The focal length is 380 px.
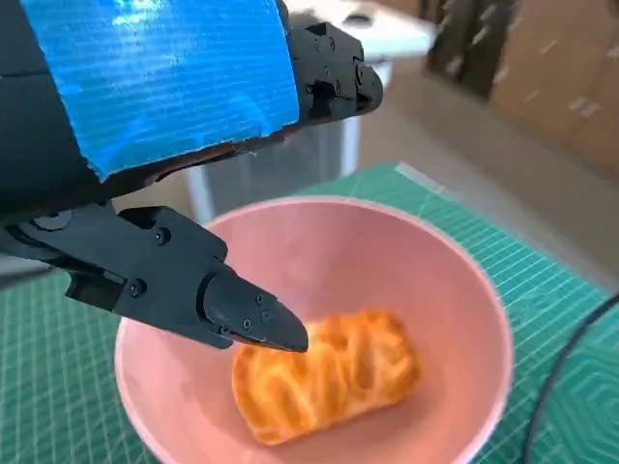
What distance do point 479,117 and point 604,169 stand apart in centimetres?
86.4

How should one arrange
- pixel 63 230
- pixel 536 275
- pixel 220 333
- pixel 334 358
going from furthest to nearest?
pixel 536 275 > pixel 334 358 > pixel 220 333 > pixel 63 230

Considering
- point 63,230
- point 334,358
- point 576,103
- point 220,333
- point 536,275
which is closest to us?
point 63,230

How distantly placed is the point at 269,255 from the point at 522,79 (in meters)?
2.65

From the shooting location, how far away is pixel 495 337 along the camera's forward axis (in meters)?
0.19

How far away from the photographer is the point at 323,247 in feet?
0.98

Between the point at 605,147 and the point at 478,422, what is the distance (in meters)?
2.36

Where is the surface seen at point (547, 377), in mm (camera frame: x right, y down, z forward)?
(169, 101, 264)

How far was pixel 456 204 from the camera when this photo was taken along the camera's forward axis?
0.46 meters

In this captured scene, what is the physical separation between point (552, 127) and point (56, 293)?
8.444 feet

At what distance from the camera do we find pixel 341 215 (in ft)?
0.95

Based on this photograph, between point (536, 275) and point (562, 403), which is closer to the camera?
point (562, 403)

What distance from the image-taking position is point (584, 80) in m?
1.98

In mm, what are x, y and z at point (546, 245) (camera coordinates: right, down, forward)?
(973, 43, 1535)

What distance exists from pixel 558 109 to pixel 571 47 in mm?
318

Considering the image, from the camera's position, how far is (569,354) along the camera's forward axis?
0.27 meters

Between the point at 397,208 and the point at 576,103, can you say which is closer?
the point at 397,208

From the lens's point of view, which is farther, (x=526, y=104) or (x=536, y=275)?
(x=526, y=104)

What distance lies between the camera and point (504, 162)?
2.07 m

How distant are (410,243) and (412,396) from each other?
0.324 ft

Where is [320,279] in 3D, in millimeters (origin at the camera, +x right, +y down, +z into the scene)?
(10, 36, 303)

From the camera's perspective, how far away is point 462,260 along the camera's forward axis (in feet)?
0.73

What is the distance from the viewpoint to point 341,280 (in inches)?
11.78
